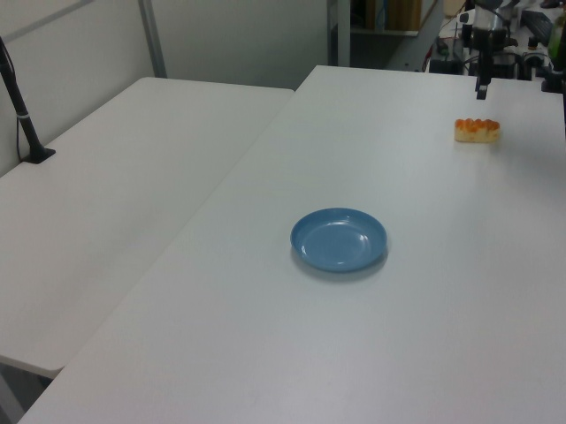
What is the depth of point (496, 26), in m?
1.265
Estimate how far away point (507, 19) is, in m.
1.263
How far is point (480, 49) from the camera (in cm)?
130.5
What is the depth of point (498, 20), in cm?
126.0
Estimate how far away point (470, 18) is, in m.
1.308
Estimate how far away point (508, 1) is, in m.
1.149
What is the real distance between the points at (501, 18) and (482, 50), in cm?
8.1
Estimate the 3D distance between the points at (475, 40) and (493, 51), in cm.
5.3
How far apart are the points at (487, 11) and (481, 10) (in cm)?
1.6
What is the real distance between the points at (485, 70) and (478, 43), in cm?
7.3
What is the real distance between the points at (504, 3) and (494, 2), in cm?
3.2
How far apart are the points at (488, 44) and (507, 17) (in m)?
0.070
